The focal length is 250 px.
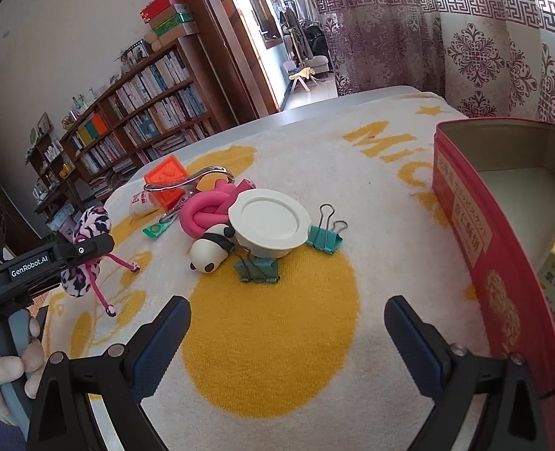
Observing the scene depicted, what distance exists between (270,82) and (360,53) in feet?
7.619

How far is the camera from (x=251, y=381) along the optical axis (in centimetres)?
12.6

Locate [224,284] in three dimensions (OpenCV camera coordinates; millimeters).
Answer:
(-44, 48, 194)

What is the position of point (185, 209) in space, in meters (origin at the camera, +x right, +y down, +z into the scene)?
(-0.089, -0.016, 0.223)

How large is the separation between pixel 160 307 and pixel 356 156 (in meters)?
0.263

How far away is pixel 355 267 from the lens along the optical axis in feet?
0.531

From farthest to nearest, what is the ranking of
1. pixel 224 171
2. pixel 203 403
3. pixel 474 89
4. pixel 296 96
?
pixel 296 96
pixel 474 89
pixel 224 171
pixel 203 403

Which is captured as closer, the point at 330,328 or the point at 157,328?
the point at 157,328

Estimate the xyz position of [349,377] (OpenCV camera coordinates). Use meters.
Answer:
(0.038, 0.082, 0.109)

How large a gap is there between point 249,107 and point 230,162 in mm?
1268

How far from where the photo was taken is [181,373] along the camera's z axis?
0.142 meters

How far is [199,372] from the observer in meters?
0.140

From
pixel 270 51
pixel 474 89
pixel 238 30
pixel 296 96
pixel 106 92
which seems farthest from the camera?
pixel 296 96

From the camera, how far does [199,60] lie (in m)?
1.137

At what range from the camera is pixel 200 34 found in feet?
3.536

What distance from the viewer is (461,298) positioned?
113 mm

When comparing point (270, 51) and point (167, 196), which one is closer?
point (167, 196)

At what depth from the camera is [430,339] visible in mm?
65

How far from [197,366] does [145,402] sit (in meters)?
0.059

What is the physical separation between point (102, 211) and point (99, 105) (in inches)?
69.93

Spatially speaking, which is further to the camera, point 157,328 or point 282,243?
point 282,243

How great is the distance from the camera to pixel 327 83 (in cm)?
311.4

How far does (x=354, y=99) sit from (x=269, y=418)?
1.739ft
